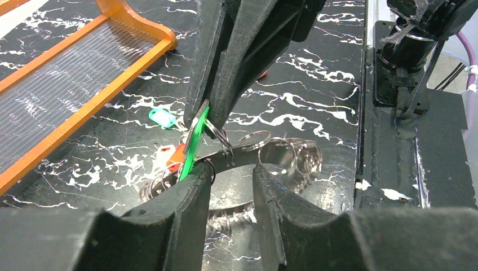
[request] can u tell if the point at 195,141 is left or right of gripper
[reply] left
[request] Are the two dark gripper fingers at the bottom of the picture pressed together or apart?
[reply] Apart
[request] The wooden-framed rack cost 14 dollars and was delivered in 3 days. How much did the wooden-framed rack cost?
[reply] 14 dollars
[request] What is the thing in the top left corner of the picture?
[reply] It is a rack with an orange-brown wooden frame and thin parallel bars.
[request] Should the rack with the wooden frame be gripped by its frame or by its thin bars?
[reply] Frame
